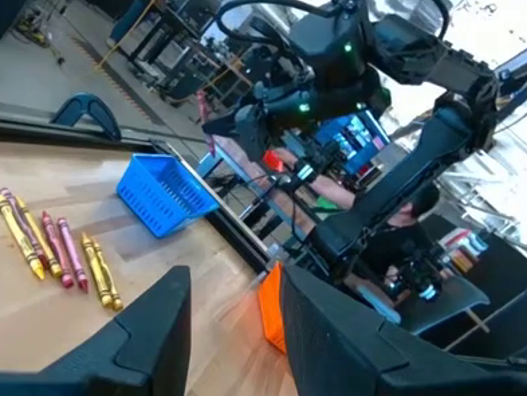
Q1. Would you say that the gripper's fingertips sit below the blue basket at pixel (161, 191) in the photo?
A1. Yes.

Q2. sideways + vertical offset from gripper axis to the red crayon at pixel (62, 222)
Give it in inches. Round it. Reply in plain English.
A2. Move the gripper 6 inches left and 4 inches down.

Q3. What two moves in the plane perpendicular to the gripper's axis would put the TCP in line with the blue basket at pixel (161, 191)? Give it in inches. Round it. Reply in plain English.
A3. You'd move 2 inches left and 4 inches down.

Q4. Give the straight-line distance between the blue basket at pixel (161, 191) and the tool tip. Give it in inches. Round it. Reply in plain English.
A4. Close to 17 inches.

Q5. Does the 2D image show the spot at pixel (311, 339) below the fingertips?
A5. Yes.

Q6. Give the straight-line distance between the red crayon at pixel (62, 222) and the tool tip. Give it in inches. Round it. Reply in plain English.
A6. Close to 14 inches.

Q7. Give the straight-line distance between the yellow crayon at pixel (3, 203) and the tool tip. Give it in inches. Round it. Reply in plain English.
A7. Close to 13 inches.

